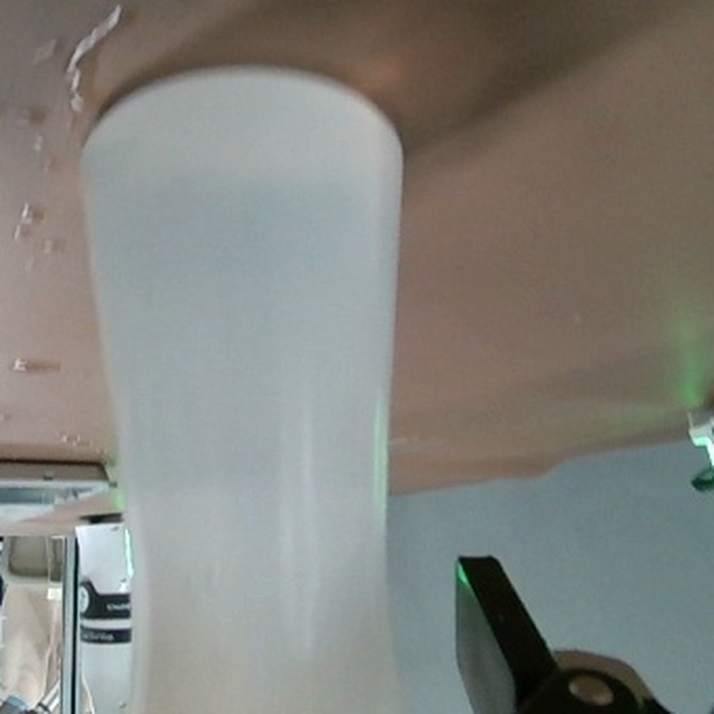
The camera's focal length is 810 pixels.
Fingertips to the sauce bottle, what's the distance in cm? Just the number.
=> 3.3
